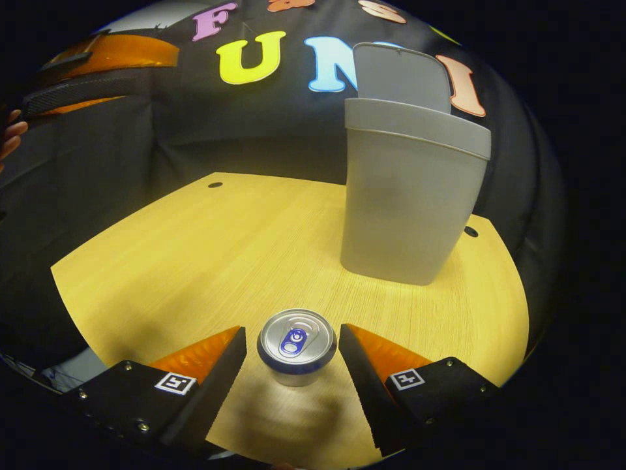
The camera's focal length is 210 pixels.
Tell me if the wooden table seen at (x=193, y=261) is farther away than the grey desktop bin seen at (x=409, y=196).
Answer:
yes
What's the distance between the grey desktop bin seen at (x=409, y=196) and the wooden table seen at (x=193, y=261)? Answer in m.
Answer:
0.369m
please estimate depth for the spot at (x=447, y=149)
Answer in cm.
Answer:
17.0cm
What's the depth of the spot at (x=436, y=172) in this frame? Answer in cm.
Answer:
19.3cm
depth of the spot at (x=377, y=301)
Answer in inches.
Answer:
11.3in
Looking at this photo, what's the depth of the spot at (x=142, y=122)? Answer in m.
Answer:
0.555m
